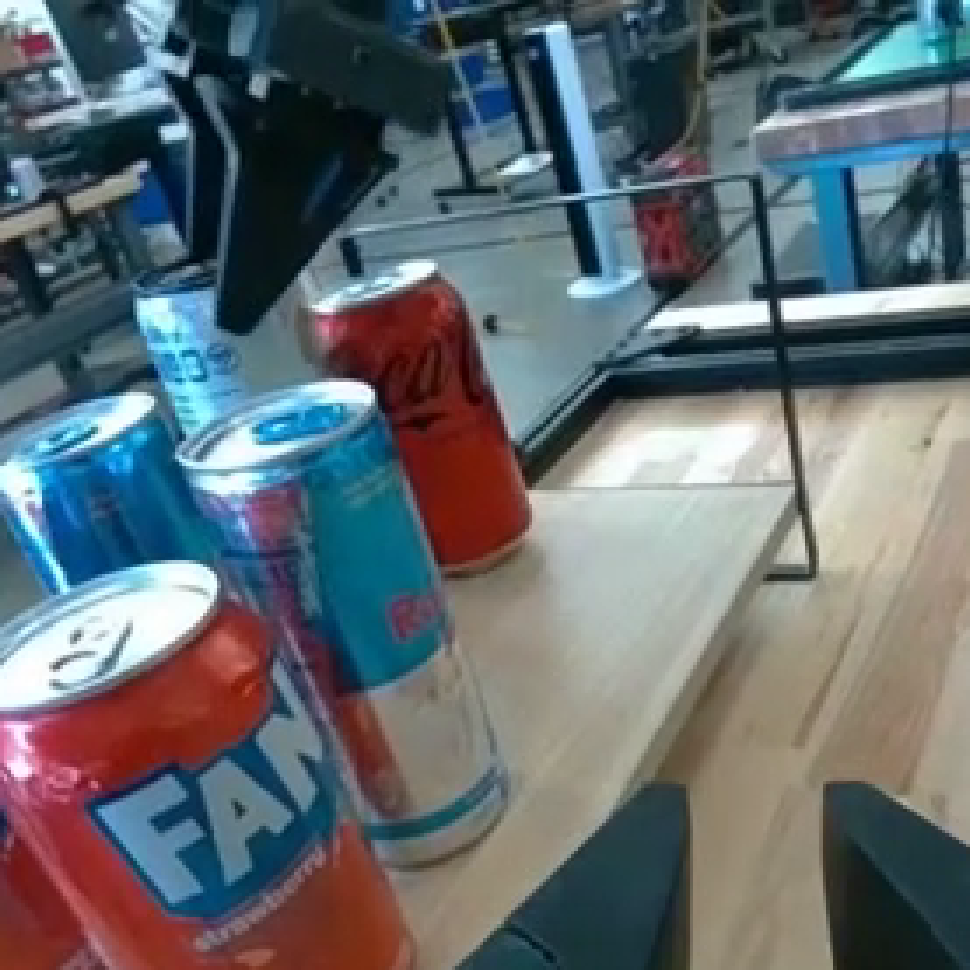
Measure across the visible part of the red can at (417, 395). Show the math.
True size ≈ 12.4 cm
Edge pixels: (372, 278), (483, 566)
Apparent size = √((483 − 372)² + (566 − 278)²) = 309 px
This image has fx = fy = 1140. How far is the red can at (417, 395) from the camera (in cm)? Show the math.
Distance from the camera = focal length × true size / apparent size = 1140 × 12.4 / 309 = 45.7 cm
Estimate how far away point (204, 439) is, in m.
0.291
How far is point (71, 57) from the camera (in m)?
4.002
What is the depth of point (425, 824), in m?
0.327
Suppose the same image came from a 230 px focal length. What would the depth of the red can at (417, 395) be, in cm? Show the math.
Distance from the camera = focal length × true size / apparent size = 230 × 12.4 / 309 = 9.2 cm
